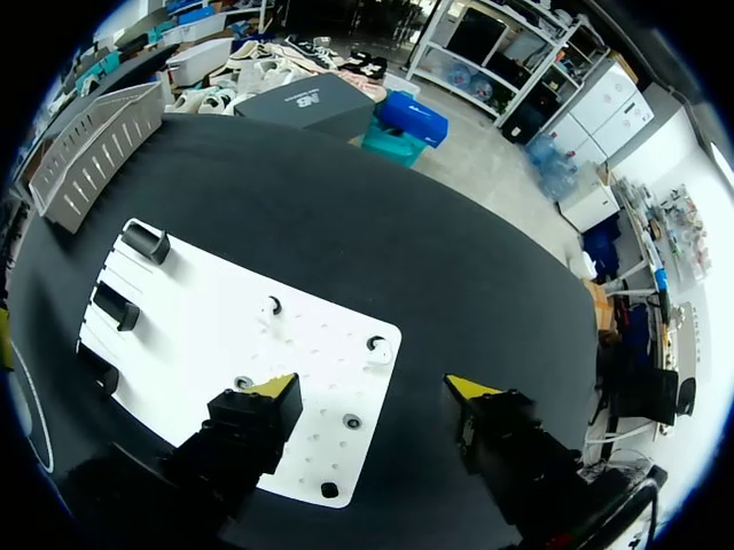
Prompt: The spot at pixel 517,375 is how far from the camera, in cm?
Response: 21.6 centimetres

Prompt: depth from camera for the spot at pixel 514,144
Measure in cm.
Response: 206.8 centimetres

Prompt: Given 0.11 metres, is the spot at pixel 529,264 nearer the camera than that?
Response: Nope

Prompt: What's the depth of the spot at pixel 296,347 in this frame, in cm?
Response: 16.3 centimetres

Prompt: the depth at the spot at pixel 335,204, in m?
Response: 0.221 metres

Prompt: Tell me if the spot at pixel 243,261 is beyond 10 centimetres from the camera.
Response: Yep

